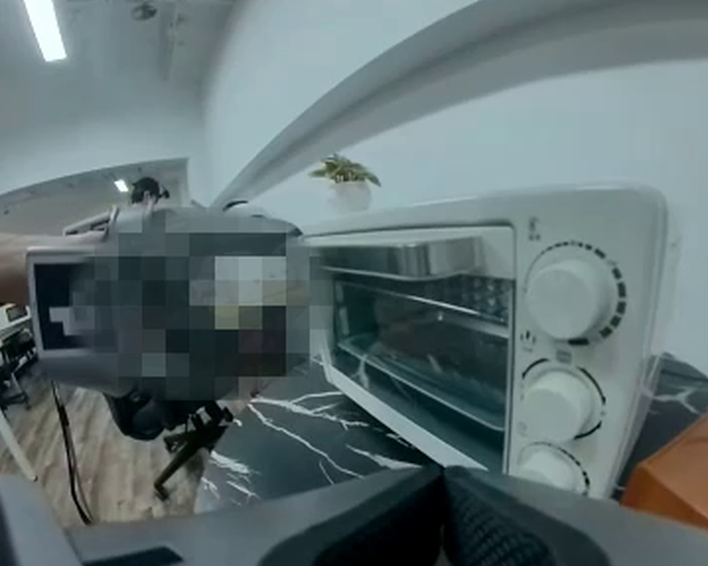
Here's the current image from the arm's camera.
Q: Point (352, 298) vs point (488, 235): is the first one nearer the camera?
A: no
Q: Point (570, 174) vs point (495, 438): is the first one nearer the camera?
A: no
Q: Point (620, 89) vs point (505, 267): is the first one nearer the camera?
A: no
Q: Based on this photo, what's the distance between point (505, 267) and point (328, 115), in millimetres?
A: 1357
Q: Camera-to-point (328, 115) range, in millimetres?
A: 1279
Q: How far is point (352, 298) to point (488, 235), in millimetres?
A: 296
